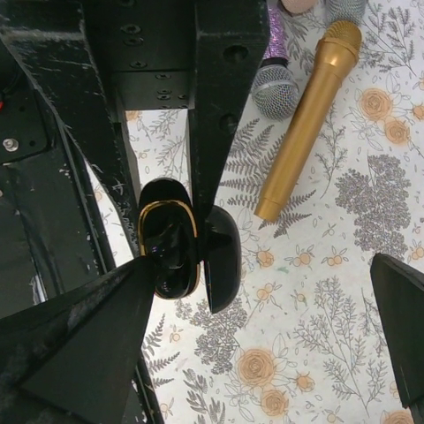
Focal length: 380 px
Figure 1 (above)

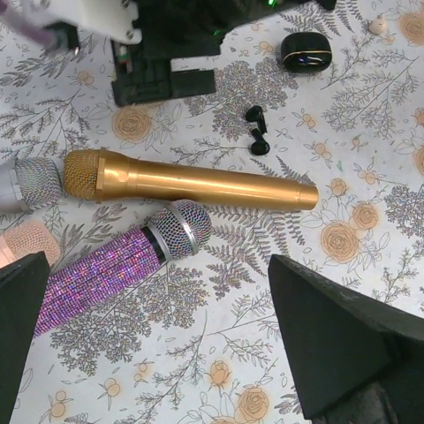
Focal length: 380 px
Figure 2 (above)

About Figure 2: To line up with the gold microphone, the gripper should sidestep left.
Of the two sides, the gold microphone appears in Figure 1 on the right.
